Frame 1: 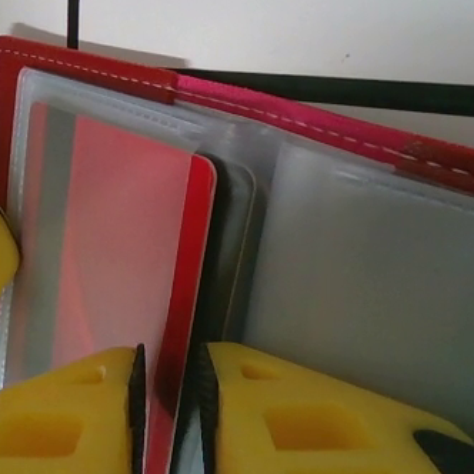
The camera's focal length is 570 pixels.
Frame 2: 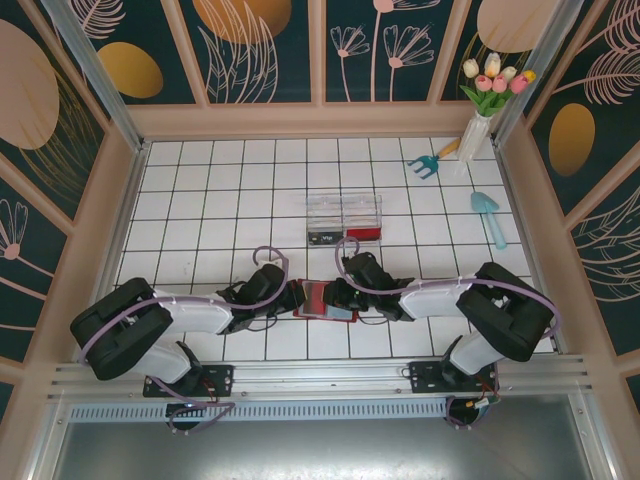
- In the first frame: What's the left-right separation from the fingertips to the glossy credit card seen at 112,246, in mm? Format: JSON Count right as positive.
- {"right_mm": -12}
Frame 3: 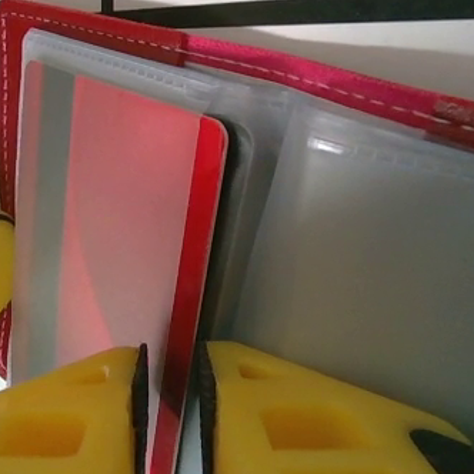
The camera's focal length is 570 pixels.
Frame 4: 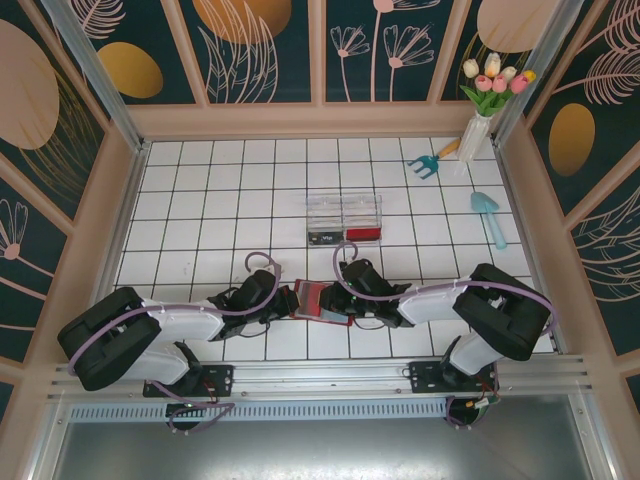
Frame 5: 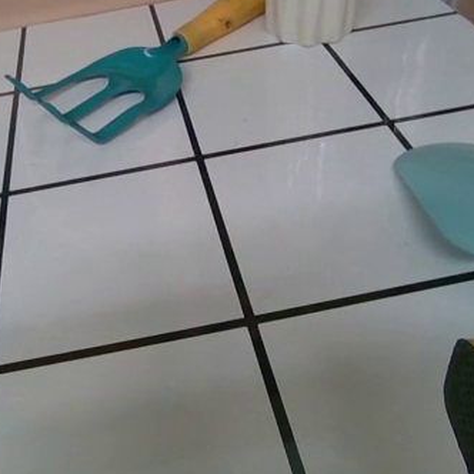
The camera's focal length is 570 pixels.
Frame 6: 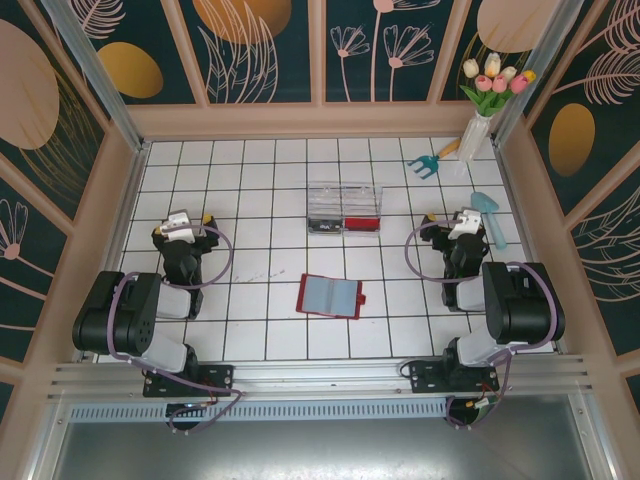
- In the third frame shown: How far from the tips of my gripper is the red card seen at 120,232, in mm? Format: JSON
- {"result_mm": 26}
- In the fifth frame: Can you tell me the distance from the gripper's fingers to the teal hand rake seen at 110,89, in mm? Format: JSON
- {"result_mm": 260}
